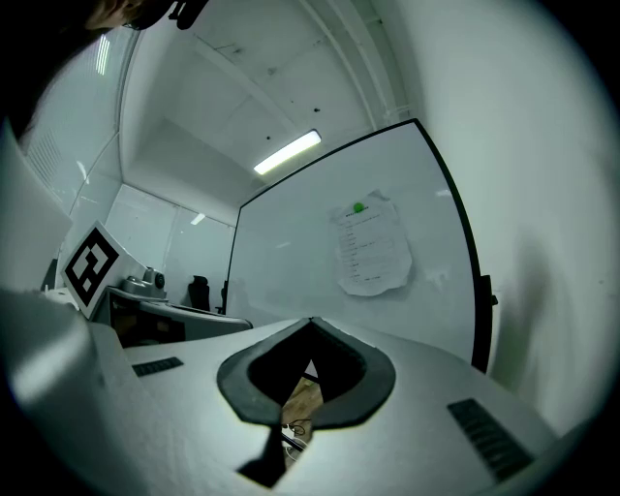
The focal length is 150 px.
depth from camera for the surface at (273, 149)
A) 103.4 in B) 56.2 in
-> A
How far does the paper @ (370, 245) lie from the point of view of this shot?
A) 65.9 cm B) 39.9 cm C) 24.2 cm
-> B
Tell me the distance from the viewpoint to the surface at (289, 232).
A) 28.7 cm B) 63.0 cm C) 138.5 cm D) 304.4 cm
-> B
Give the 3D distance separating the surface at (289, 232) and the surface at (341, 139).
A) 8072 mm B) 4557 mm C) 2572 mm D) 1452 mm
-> C
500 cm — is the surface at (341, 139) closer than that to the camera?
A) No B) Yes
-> B
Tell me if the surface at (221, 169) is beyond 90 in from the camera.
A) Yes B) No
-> A
